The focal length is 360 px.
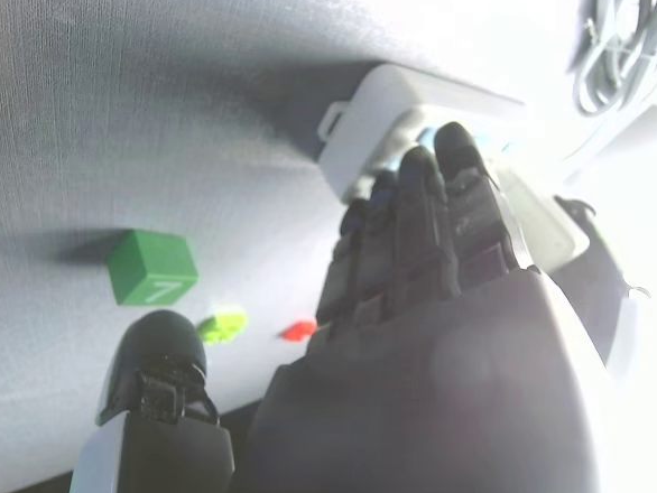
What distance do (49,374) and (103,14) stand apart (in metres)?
0.267

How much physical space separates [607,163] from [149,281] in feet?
1.601

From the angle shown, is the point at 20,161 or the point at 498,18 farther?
the point at 498,18

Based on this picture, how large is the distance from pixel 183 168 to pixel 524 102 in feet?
0.713

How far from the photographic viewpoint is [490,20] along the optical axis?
16.9 centimetres

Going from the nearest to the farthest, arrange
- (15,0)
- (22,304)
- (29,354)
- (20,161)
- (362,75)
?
(15,0) < (20,161) < (362,75) < (22,304) < (29,354)

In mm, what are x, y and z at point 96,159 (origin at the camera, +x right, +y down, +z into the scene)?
(-88, -33, 144)

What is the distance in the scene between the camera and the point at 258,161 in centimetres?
18.1

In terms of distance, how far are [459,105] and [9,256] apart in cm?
21.2

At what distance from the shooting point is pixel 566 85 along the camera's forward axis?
0.809 feet

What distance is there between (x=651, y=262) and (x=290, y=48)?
53.4 cm

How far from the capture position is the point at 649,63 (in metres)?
0.190

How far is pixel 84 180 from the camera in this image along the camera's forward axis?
15.0 cm

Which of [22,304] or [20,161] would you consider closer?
[20,161]

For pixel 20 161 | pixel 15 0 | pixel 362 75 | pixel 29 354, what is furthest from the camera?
pixel 29 354

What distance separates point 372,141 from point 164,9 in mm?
87

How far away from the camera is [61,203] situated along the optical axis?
0.506ft

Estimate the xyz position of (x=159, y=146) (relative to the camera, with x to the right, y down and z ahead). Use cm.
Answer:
(-6.7, -4.0, 15.1)

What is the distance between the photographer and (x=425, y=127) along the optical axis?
15.8cm

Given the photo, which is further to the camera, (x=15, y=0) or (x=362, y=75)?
(x=362, y=75)

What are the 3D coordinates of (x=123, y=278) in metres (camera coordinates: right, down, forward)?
(-0.098, 0.016, 0.181)

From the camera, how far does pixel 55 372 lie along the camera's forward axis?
271 mm

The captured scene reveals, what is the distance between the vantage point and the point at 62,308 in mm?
212
